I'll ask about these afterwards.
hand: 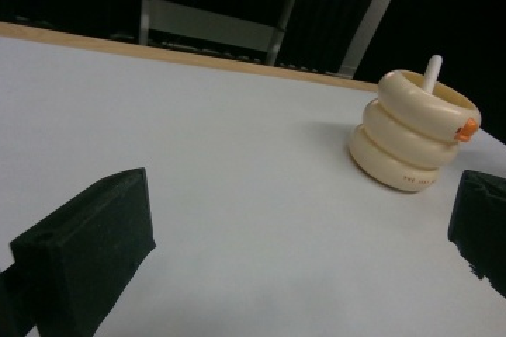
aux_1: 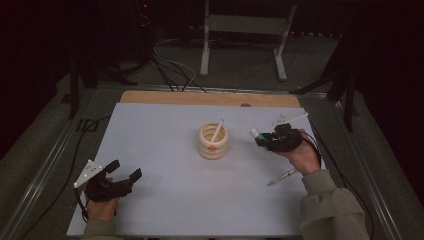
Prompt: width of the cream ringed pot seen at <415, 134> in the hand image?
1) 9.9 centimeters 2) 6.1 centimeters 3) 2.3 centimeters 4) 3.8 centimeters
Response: 1

